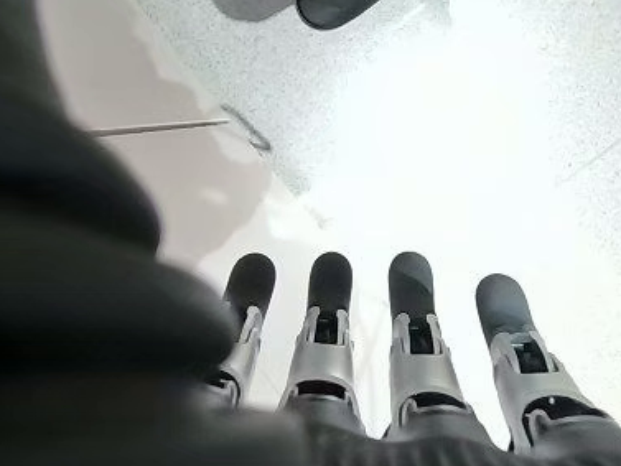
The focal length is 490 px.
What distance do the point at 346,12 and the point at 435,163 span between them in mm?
191

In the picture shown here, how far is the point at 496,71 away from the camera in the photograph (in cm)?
55.4

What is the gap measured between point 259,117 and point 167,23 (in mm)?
136

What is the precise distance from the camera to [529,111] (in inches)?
22.15

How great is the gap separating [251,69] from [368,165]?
16.8 centimetres

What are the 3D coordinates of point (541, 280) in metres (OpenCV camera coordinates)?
(0.291, 0.060, 0.609)

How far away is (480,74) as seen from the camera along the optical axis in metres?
0.555

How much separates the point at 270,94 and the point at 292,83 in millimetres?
27

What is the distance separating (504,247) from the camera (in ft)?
1.967

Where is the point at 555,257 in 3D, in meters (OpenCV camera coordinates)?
(0.305, 0.031, 0.602)

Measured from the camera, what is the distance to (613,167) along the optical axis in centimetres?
57.6

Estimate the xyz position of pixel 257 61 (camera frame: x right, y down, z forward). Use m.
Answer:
(-0.058, -0.188, 0.554)

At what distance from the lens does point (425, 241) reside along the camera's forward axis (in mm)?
599

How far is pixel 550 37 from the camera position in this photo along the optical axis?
54.4 centimetres

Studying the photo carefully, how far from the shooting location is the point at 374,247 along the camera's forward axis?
1.969 feet

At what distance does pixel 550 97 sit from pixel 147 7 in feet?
1.493

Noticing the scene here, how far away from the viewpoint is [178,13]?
1.788ft

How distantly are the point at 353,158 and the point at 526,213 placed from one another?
0.722 ft
